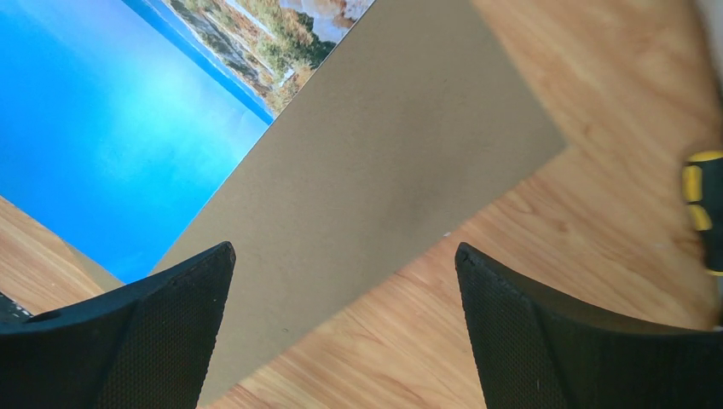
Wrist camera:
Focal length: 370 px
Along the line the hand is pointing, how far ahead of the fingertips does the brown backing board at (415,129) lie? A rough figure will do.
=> Estimated 16 cm.
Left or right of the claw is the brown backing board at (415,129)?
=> Right, that's it.
